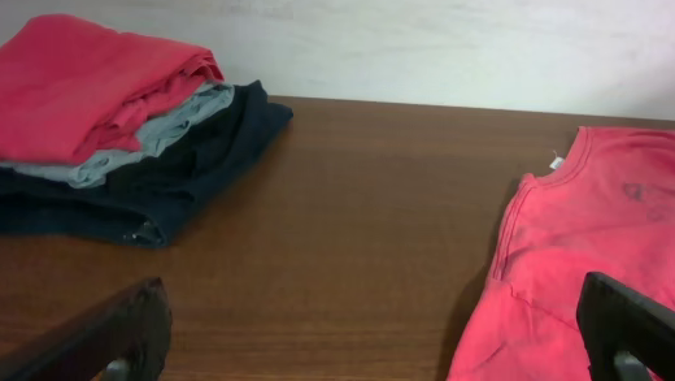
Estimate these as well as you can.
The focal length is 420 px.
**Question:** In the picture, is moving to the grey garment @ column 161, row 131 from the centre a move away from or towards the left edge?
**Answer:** towards

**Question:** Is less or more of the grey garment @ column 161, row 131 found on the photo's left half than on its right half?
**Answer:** more

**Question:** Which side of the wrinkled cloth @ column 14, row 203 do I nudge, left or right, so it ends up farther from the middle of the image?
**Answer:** right

